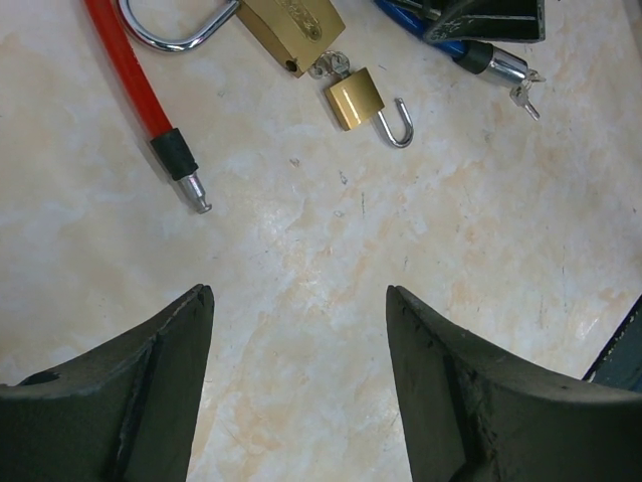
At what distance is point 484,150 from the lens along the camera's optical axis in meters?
0.377

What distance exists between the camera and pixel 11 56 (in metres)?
0.206

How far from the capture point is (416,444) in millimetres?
112

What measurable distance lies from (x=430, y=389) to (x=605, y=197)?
0.467m

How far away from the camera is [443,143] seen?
35.2cm

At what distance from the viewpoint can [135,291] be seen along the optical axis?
0.769 feet

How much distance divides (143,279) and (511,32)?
0.289m

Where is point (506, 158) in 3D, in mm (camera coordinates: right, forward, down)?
(164, 391, -73)

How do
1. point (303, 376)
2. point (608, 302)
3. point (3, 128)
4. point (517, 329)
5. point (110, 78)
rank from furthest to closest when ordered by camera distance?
1. point (608, 302)
2. point (517, 329)
3. point (303, 376)
4. point (110, 78)
5. point (3, 128)

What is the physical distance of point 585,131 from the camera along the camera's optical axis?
0.451m

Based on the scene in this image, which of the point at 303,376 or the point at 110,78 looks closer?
the point at 110,78

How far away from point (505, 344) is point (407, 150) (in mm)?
194

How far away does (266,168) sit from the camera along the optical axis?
0.275 m

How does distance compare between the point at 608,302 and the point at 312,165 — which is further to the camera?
the point at 608,302

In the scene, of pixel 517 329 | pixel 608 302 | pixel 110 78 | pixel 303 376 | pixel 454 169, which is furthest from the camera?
pixel 608 302

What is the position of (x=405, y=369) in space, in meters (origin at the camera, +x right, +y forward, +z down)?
(0.023, 0.122, 0.036)

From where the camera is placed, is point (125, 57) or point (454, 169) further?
point (454, 169)

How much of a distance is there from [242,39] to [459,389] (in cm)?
25.2

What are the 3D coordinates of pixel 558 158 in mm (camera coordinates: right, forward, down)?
(229, 429, -80)

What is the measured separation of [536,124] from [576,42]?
0.112 m

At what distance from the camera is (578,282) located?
0.444 meters

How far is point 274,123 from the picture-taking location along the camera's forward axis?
278 mm

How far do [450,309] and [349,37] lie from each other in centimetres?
22.1
